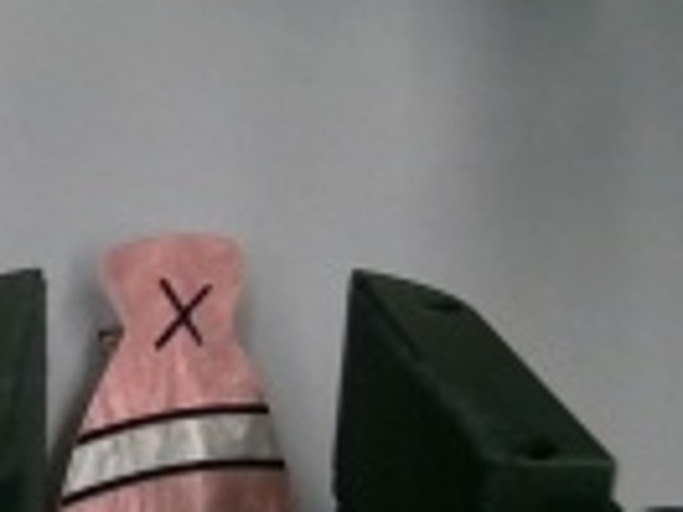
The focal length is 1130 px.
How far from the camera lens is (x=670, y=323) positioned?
0.14 meters

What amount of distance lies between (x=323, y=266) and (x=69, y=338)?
0.108ft

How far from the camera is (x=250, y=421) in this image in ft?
0.34

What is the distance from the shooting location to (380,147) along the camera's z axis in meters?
0.14

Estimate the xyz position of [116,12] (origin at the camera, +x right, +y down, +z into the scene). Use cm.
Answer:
(-2.8, -3.0, 13.8)

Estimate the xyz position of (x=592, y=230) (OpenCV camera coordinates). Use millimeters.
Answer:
(29, -3, 143)

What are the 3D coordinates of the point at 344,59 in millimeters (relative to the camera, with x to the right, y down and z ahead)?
(0, -25, 145)

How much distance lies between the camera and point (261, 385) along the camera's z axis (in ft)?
0.36

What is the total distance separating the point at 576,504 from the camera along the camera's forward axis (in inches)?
2.67

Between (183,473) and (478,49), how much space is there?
3.01 inches

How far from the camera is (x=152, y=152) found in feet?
0.43

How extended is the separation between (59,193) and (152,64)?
0.073ft

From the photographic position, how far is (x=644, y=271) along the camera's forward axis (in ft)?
0.47

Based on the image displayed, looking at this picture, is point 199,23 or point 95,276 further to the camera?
point 199,23

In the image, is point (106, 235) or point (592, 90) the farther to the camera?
point (592, 90)

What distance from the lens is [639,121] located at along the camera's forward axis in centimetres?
15.4

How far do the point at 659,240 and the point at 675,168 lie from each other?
0.038 ft

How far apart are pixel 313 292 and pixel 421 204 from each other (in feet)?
0.06

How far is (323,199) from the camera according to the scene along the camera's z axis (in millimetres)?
134

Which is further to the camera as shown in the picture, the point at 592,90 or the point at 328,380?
the point at 592,90
